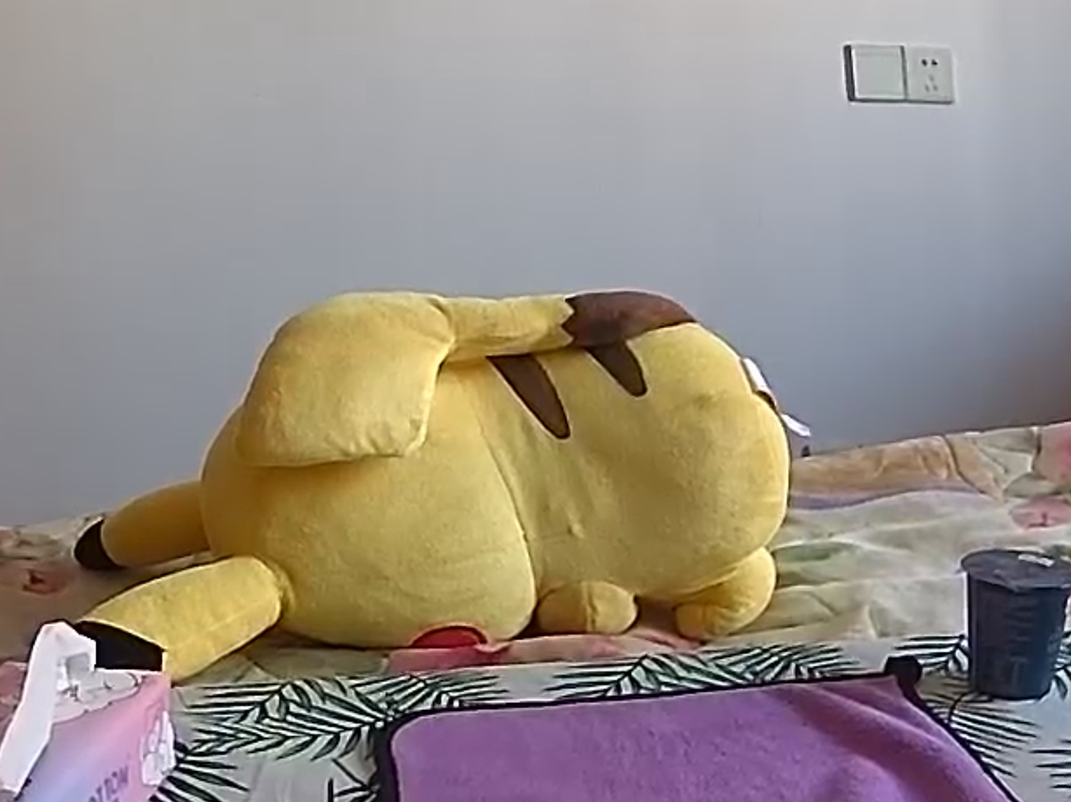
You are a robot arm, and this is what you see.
I'd like to know the width of the yellow plush toy at pixel <421, 462>. I need it in m.

0.207

Looking at this picture, how long is the yellow plush toy at pixel <421, 462>? I need it in m.

0.447

Determine the distance from the dark blue cup at pixel <1021, 588> to the yellow plush toy at pixel <421, 462>. I need it in m.

0.350

Pick the nearer of the dark blue cup at pixel <1021, 588> and the yellow plush toy at pixel <421, 462>.

dark blue cup

